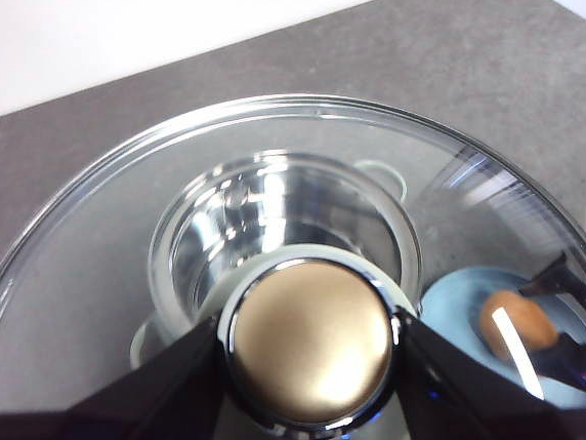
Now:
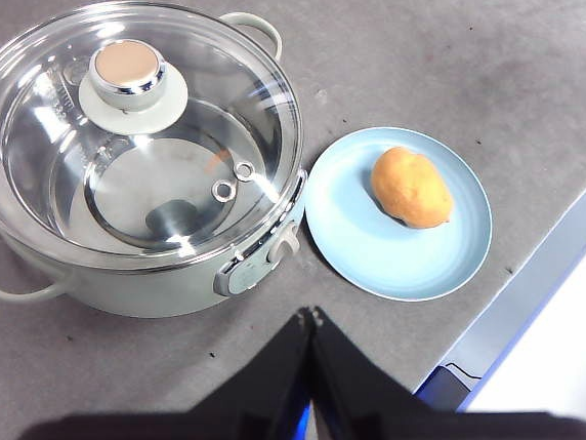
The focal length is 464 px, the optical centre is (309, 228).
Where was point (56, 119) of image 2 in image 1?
[213, 238]
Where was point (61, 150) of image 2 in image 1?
[210, 262]
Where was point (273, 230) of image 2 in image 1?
hidden
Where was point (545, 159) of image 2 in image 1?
out of view
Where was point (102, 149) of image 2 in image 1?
[240, 263]
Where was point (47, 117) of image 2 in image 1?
[207, 236]
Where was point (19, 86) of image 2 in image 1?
[193, 211]
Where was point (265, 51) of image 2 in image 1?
[391, 196]
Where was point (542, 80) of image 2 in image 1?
out of view
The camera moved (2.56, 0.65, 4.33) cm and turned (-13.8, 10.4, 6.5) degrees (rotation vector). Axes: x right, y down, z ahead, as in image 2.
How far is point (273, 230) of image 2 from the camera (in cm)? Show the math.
In image 1: hidden, so can't triangulate
Depth by eye ≈ 35.6 cm
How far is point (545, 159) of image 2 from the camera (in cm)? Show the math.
In image 1: out of view, so can't triangulate
Depth by eye ≈ 56.5 cm
